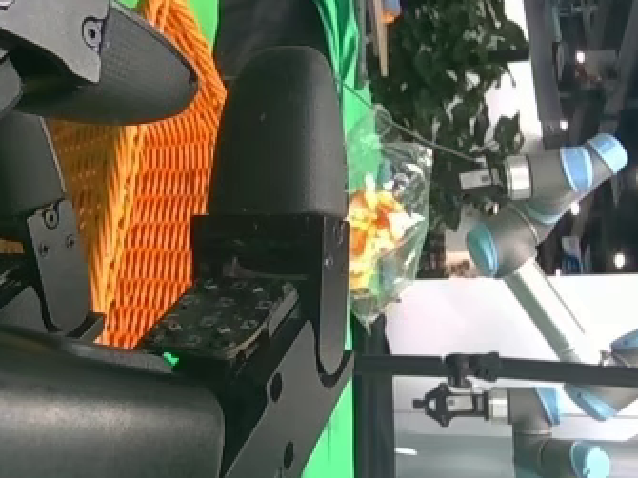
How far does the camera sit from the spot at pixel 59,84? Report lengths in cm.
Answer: Approx. 11.7 cm.
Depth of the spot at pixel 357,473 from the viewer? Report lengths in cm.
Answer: Approx. 112.6 cm.
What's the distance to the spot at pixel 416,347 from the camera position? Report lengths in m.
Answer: Approx. 1.983 m.
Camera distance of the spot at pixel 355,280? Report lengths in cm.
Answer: Approx. 113.2 cm.
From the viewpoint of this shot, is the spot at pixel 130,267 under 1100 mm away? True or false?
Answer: True.
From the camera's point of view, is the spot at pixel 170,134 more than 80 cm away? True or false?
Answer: False.
